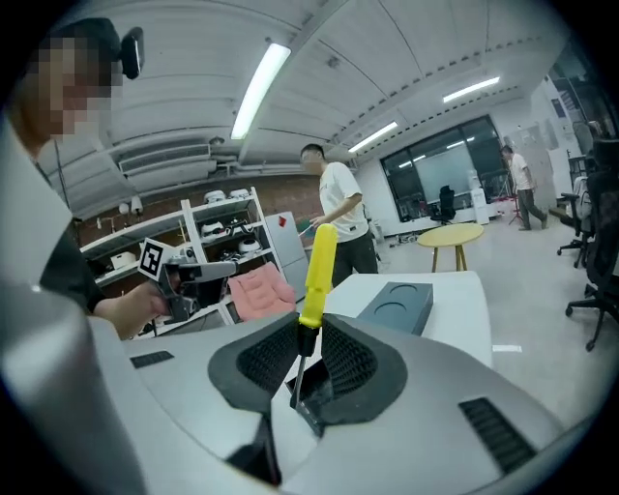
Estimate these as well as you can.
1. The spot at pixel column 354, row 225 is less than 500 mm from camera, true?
No.
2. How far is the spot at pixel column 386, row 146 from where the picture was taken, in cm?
Roughly 392.7 cm.
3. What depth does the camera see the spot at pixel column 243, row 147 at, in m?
Roughly 2.013 m.
